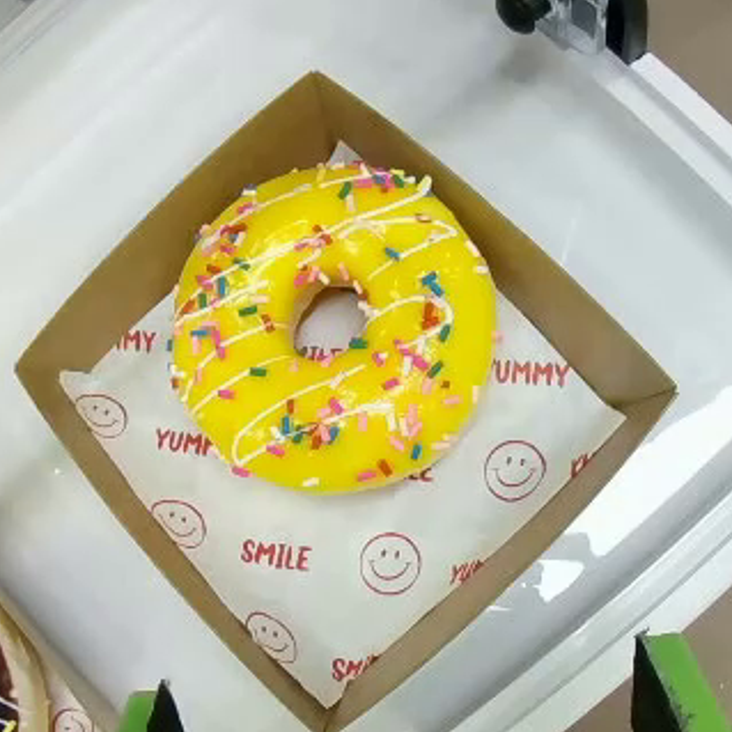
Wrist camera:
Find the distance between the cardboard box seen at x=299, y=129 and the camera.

240 mm.

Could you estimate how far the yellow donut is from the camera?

212 mm.

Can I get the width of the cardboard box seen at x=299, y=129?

146 mm.

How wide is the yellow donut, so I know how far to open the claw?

87 mm.

